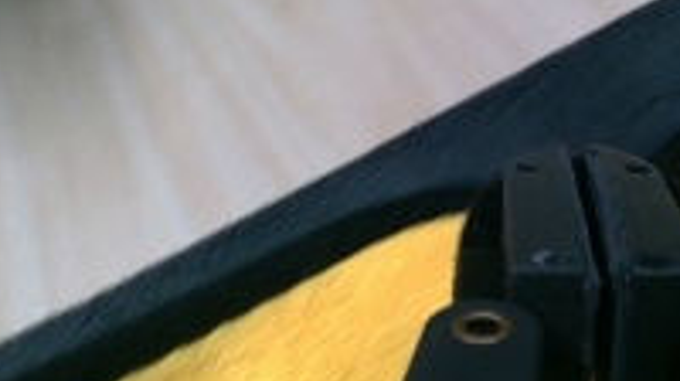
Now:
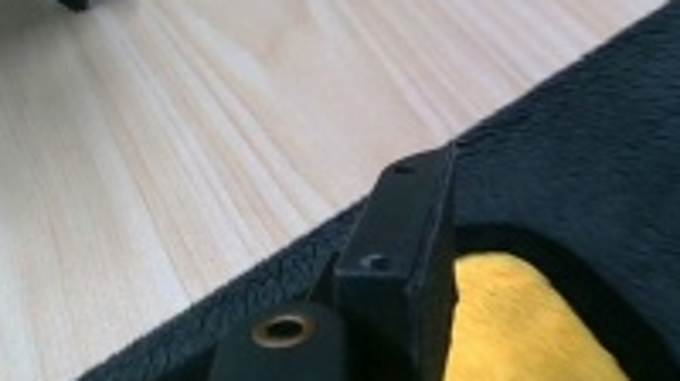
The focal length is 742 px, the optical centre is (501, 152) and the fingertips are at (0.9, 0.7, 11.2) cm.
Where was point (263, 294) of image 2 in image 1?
[270, 233]
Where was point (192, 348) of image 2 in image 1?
[197, 281]
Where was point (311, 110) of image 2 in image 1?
[320, 65]
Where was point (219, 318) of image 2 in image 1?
[224, 255]
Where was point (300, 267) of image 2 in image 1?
[304, 212]
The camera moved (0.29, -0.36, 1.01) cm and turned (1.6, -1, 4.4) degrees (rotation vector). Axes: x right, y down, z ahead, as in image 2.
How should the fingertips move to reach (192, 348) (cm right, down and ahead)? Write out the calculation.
Same point in image 1: (197, 281)
Lens distortion: small
Corrected for the turn = (197, 281) rotated by (-1.6, 1, -4.4) degrees = (222, 324)
Parallax in x = 222 - 192 = 30 px
Pixels from centre = 222 - 501 = -279 px
Depth = (focal length · move right - pixels from centre · move ahead) / parallax = (742 · 0.29 - (-279) · 1.01) / 30 = (215.18 - (-281.79)) / 30 = 496.97 / 30 = 16.6 cm
Right of the camera = (x - centre x) · depth / focal length = (192 - 501) · 16.6 / 742 = -6.9 cm
Down from the camera = (y - centre y) · depth / focal length = (348 - 152) · 16.6 / 742 = 4.4 cm
From the fingertips = (right, down, depth) - fingertips = (-6.9, 4.4, 16.6) - (0.9, 0.7, 11.2) = (-7.8, 3.7, 5.4) cm
Between the fingers? no
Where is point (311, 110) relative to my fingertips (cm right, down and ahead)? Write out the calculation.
Same point in image 1: (320, 65)
Lens distortion: small
Corrected for the turn = (320, 65) rotated by (-1.6, 1, -4.4) degrees = (329, 100)
Parallax in x = 329 - 311 = 18 px
Pixels from centre = 329 - 501 = -172 px
Depth = (focal length · move right - pixels from centre · move ahead) / parallax = (742 · 0.29 - (-172) · 1.01) / 18 = (215.18 - (-173.72)) / 18 = 388.9 / 18 = 21.6 cm
Right of the camera = (x - centre x) · depth / focal length = (311 - 501) · 21.6 / 742 = -5.5 cm
Down from the camera = (y - centre y) · depth / focal length = (110 - 152) · 21.6 / 742 = -1.2 cm
From the fingertips = (right, down, depth) - fingertips = (-5.5, -1.2, 21.6) - (0.9, 0.7, 11.2) = (-6.4, -1.9, 10.4) cm
Between the fingers? no
